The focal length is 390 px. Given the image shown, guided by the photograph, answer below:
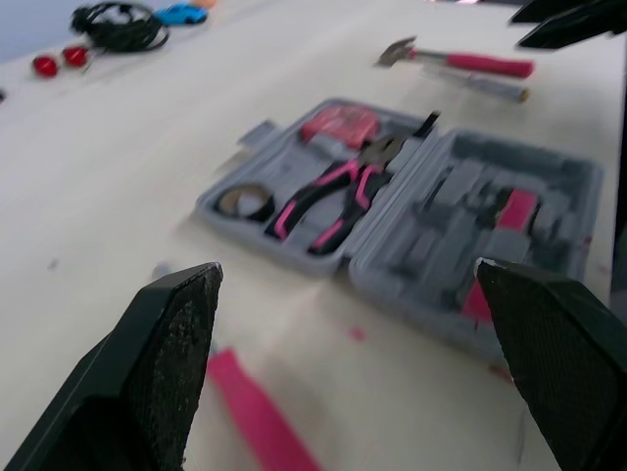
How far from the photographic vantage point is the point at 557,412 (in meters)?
0.071

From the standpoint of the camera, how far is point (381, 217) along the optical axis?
0.244 metres

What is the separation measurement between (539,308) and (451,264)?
155 mm

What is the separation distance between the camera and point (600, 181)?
0.266 m

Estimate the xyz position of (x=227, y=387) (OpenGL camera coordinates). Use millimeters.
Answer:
(-43, -74, -186)

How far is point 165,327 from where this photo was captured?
0.066 meters

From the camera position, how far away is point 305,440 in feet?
0.552

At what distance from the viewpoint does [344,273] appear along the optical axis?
0.761 feet

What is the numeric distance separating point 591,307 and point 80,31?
0.695m

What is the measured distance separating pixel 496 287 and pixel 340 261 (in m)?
0.140

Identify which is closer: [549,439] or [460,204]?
[549,439]

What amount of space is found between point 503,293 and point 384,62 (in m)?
0.460

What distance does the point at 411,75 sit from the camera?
448 millimetres

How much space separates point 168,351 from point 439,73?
0.469 metres

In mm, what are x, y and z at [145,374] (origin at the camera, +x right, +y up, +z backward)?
(-27, -22, -59)

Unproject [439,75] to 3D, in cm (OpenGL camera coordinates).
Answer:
(14.5, 18.8, -44.3)

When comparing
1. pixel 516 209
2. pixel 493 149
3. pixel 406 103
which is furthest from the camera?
pixel 406 103

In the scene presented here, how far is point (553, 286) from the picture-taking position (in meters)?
0.073

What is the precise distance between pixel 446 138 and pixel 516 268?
25.3 centimetres

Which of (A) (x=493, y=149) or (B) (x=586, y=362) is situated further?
(A) (x=493, y=149)

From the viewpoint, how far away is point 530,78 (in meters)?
0.421

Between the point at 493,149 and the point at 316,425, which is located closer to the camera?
the point at 316,425

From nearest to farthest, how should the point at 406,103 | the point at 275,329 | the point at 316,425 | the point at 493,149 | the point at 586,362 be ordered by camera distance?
the point at 586,362
the point at 316,425
the point at 275,329
the point at 493,149
the point at 406,103
